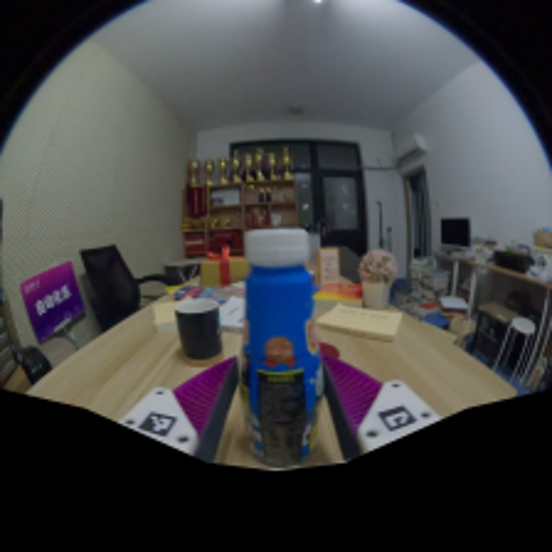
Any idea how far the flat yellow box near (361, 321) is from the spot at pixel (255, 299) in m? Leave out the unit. 0.42
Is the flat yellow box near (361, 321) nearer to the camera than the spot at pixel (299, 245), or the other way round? spot at pixel (299, 245)
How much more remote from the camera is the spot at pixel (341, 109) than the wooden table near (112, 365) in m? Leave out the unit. 2.40
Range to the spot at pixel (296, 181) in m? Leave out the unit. 3.35
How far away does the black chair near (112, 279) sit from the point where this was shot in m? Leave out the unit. 1.25
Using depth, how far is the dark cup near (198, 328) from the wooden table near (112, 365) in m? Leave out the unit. 0.21
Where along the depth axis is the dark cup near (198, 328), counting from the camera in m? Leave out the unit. 0.33
